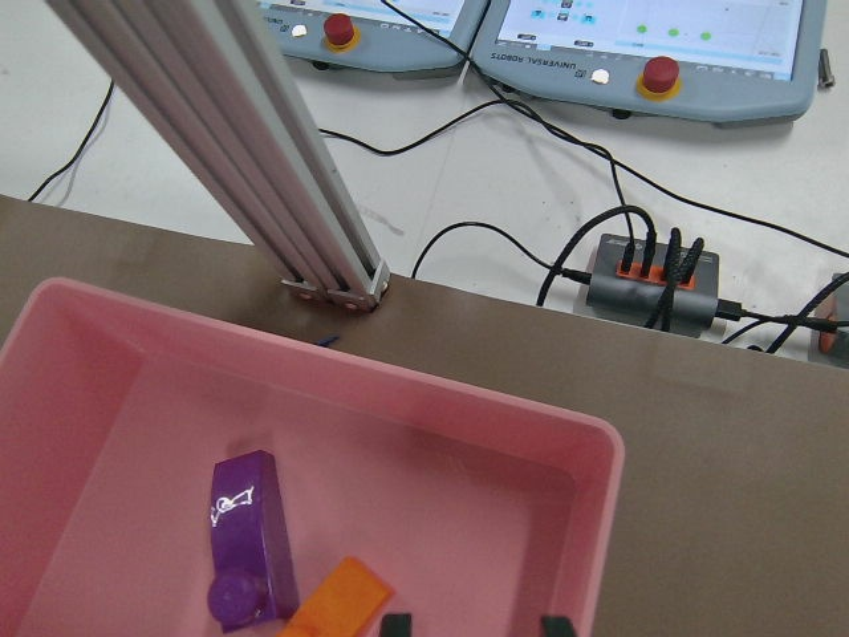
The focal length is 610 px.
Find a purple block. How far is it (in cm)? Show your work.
Pixel: (251, 544)
Edges: (211, 546), (287, 533)
Apparent size = √((287 − 211)² + (546 − 533)²) = 77 px
Actual size ≈ 4.3 cm
Depth = focal length × actual size ÷ apparent size = 610 × 4.3 ÷ 77 = 34.1 cm
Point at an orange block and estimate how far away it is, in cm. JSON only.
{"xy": [338, 604], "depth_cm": 32.0}
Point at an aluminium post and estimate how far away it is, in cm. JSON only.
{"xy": [226, 132], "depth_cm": 25.2}
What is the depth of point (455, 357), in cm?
39.4
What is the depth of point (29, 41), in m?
0.748
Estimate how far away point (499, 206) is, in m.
0.555
